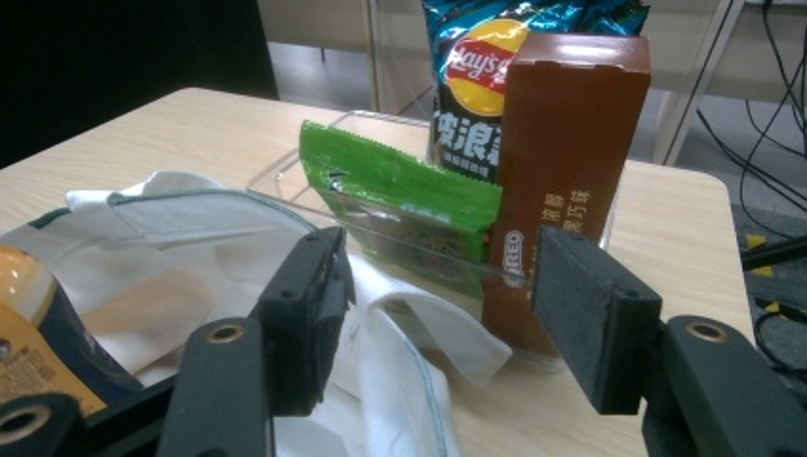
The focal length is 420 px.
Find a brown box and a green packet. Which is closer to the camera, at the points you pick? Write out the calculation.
Brown box: pixel (579, 75), depth: about 15.9 cm
Green packet: pixel (421, 210), depth: about 21.2 cm
Comparison: 15.9 < 21.2
Closer to the camera: brown box
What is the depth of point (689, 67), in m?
1.29
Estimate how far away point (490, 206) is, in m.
0.19
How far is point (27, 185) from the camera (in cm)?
48.4
